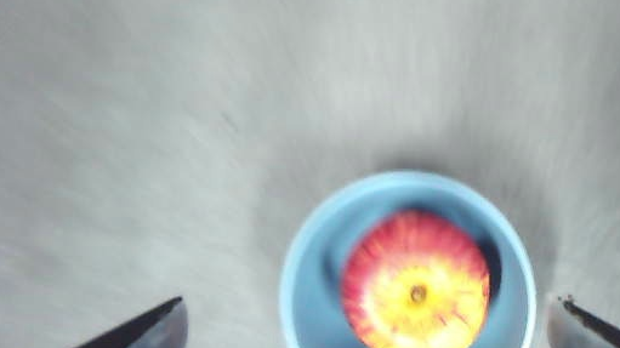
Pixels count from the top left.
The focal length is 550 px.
From the viewpoint of this photo, the apple at x=416, y=279 is 27 centimeters away.
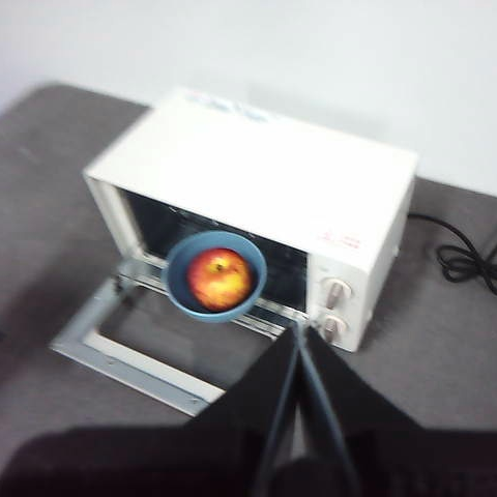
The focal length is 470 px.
From the viewpoint of this photo, the bowl at x=183, y=253 is 57 centimeters away.
